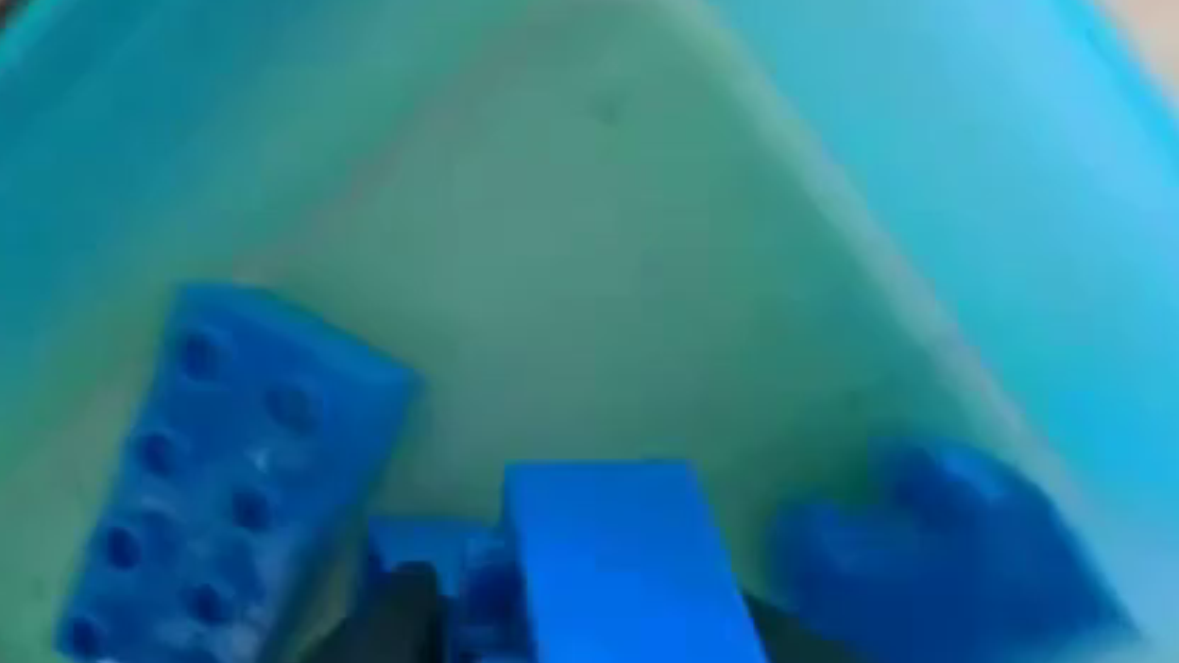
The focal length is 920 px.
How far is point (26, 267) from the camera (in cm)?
13.5
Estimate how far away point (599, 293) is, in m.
0.140
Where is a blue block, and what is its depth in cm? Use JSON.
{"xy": [273, 409], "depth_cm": 13.0}
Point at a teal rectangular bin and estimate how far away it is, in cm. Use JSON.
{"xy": [758, 202], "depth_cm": 13.4}
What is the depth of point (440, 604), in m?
0.099
